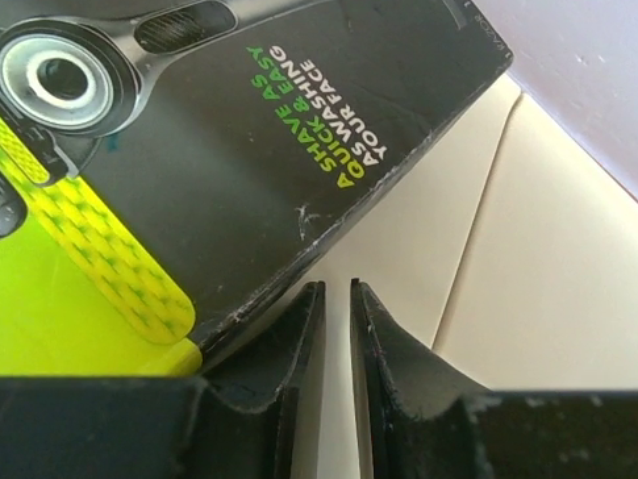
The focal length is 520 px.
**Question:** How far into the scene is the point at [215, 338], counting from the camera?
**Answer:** Depth: 82 mm.

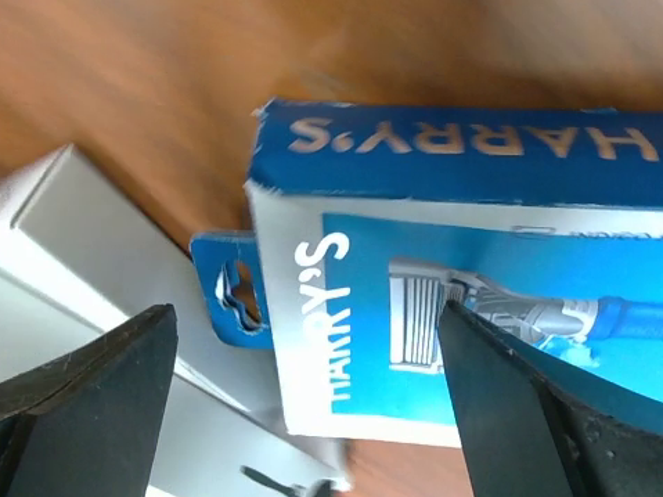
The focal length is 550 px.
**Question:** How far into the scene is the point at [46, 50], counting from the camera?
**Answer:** Depth: 128 mm.

